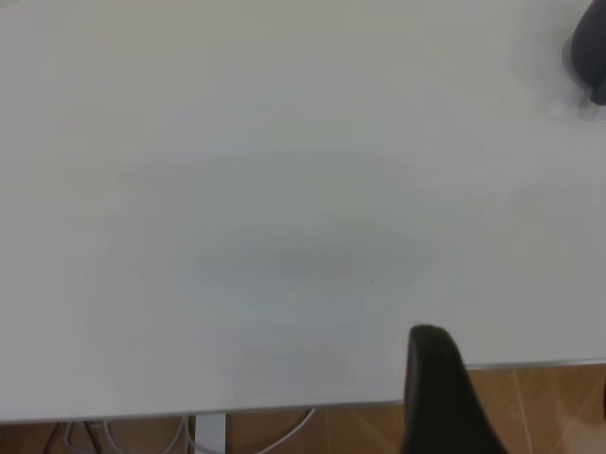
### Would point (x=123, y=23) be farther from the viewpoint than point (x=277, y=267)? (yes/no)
Yes.

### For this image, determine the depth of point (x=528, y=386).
About 1568 millimeters.

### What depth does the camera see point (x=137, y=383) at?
About 447 millimeters.

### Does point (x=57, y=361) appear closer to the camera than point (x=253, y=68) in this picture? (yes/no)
Yes.

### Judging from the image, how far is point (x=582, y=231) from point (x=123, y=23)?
About 496 millimeters.

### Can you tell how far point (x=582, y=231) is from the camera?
About 506 millimeters.

